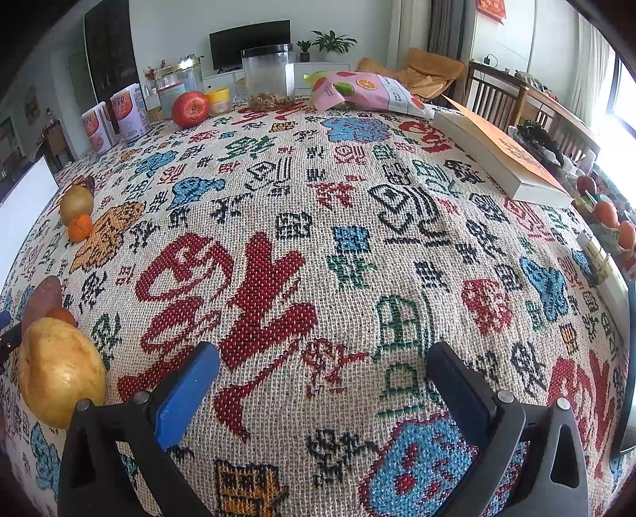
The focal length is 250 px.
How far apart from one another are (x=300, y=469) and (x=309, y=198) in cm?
15.7

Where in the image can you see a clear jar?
(268, 76)

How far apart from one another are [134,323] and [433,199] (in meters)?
0.22

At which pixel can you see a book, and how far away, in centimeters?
(501, 153), 19.5 centimeters

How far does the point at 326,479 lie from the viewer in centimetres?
7.4

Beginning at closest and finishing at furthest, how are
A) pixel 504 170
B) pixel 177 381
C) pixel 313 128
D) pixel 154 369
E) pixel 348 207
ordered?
pixel 177 381 < pixel 154 369 < pixel 348 207 < pixel 504 170 < pixel 313 128

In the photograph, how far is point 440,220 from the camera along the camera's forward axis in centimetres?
15.6

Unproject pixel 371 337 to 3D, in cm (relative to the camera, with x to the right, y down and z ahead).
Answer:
(2.4, 3.1, 11.3)

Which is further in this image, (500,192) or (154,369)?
(500,192)

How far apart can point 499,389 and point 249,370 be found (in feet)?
0.41

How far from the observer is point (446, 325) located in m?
0.12

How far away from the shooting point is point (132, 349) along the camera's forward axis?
0.10 meters

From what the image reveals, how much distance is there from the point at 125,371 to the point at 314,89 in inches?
16.17

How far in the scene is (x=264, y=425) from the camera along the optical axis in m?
0.09

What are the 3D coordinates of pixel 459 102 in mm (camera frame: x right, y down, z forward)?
(1227, -1517, 1520)

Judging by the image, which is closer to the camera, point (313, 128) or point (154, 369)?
point (154, 369)

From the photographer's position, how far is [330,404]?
95 mm

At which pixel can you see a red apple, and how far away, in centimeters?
(190,108), 27.9 centimeters

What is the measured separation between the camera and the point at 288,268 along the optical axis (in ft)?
0.46

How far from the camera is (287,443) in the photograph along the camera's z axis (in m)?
0.08

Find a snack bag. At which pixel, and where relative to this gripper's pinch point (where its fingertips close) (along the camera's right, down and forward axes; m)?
[366, 92], offset (0.064, -0.302, 0.153)
